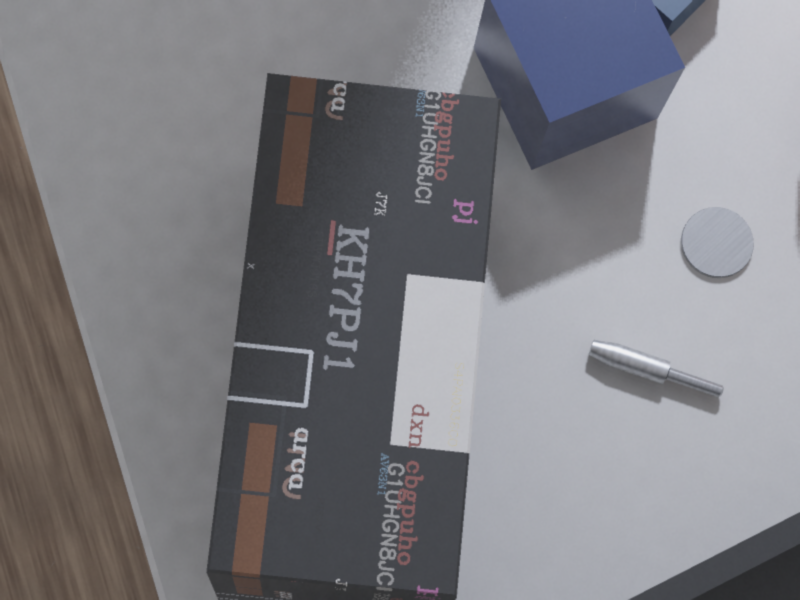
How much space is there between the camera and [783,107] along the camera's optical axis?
608 mm

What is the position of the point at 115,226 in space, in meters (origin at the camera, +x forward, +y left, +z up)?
(0.587, 0.088, 0.023)

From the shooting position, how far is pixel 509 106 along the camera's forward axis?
23.33 inches

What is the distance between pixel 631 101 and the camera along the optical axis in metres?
0.572

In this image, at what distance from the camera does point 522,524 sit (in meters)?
0.570

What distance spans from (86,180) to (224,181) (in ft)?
0.140

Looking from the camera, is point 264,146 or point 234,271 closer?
point 264,146

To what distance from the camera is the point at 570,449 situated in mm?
577

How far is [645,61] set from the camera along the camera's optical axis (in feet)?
1.842

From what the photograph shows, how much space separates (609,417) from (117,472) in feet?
3.155

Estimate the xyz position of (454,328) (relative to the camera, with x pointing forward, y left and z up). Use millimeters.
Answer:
(504, -14, -8)

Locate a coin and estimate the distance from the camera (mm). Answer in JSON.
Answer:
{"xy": [717, 242], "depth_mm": 593}

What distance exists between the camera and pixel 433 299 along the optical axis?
1.659 feet

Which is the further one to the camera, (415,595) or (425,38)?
(425,38)

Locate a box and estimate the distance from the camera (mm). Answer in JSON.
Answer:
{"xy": [355, 345], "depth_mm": 501}

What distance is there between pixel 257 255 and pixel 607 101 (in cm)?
12.2

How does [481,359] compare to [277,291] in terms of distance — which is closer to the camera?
[277,291]

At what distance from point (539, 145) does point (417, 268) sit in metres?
0.087

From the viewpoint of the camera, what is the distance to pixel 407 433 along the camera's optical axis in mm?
496
